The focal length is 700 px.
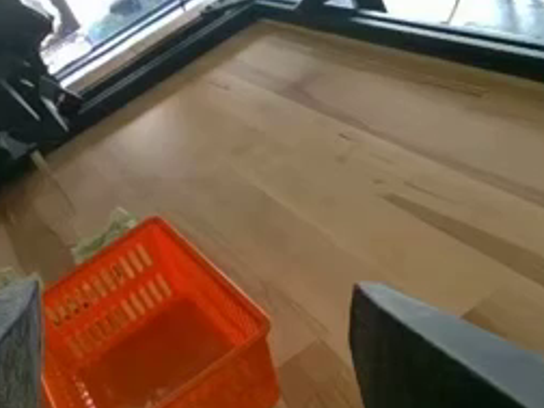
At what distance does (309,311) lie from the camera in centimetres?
41.6

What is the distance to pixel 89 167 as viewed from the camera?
0.683 m

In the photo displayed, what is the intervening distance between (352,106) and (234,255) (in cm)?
17.5

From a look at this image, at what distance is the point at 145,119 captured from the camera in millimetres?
724

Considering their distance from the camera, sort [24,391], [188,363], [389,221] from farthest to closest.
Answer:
[389,221] > [188,363] > [24,391]

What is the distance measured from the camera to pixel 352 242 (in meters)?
0.453

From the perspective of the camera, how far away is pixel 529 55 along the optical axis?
51.3 centimetres

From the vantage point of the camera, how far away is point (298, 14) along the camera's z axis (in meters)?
0.761

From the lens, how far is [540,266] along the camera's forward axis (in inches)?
15.19

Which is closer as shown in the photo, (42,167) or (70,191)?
(70,191)

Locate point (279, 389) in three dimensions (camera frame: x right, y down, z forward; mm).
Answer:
(2, 97, 377)

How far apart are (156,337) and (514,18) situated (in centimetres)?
217.9

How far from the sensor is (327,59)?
2.203ft

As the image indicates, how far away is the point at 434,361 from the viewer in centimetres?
8.7

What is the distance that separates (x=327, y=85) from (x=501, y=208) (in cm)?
24.2

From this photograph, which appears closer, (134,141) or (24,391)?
(24,391)

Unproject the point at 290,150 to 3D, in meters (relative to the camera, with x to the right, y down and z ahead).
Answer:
(0.012, -0.043, 0.568)

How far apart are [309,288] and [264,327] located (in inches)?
4.08

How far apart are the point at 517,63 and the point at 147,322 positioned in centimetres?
31.2

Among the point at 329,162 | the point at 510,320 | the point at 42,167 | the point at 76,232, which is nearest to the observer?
the point at 510,320

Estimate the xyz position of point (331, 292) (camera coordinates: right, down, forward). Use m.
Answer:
(0.032, 0.051, 0.424)

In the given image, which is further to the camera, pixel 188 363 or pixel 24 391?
pixel 188 363

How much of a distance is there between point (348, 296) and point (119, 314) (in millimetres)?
146
